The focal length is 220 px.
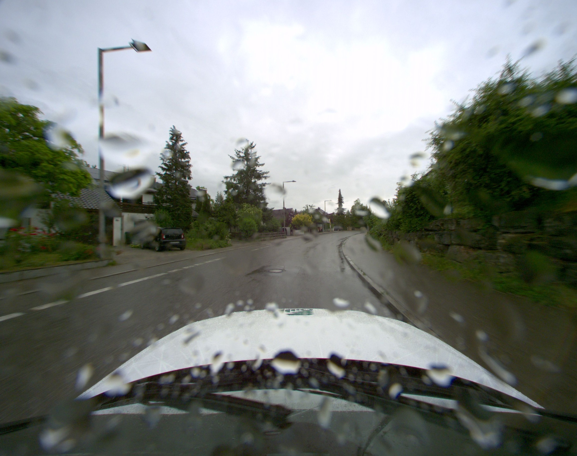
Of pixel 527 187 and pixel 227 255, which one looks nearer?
pixel 527 187

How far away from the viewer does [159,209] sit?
19.7m

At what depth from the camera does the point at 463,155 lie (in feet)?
18.7

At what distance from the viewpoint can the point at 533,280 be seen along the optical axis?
3857mm

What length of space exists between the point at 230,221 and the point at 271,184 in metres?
11.0

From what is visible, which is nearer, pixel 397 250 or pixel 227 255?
pixel 397 250

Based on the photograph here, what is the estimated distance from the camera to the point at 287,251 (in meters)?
13.8

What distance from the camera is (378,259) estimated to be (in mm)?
9177

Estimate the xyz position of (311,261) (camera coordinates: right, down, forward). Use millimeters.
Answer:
(858, 1523, 9591)

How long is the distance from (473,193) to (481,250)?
1.48 metres

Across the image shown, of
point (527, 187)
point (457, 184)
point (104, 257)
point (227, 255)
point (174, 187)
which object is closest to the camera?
point (527, 187)

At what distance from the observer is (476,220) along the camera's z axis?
5.72 metres

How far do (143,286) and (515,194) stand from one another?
30.3 feet

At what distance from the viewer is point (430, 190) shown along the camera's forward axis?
8.53 metres

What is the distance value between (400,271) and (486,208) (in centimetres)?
269

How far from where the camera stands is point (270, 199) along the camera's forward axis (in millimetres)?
32849

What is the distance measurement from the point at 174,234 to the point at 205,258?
13.7 feet

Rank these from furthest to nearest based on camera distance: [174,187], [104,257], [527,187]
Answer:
1. [174,187]
2. [104,257]
3. [527,187]

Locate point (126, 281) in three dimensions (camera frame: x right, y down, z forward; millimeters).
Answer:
(-4548, 1495, 5917)

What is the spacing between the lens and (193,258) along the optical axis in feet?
34.5

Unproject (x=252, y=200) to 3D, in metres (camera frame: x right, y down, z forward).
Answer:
(-5.32, -3.47, 28.97)

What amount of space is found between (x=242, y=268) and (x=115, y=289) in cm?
365

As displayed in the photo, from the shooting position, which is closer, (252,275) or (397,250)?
(252,275)
